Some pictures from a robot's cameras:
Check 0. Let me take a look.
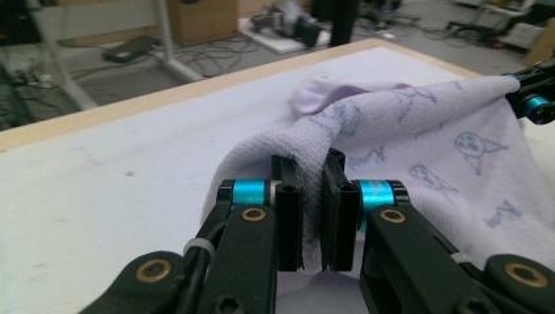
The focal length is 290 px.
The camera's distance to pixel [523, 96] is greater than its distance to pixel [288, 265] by 11.1 cm.
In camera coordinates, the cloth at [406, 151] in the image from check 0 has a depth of 16.4 cm.
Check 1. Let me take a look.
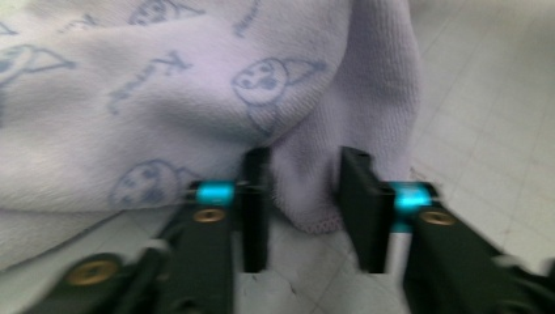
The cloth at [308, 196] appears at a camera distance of 9.4 cm.
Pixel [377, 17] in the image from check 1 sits 8.8 cm from the camera.
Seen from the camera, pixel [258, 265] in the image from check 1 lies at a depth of 8.1 cm.
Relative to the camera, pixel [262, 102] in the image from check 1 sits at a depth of 8.9 cm.
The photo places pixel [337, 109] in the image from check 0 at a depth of 15.2 cm.
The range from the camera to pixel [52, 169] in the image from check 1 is 8.5 cm.
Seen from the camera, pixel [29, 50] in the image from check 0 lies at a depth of 172.5 cm.
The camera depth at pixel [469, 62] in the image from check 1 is 17.5 cm.
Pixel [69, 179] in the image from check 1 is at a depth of 8.5 cm.
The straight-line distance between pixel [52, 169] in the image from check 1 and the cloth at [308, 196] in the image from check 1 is 7.9 cm.
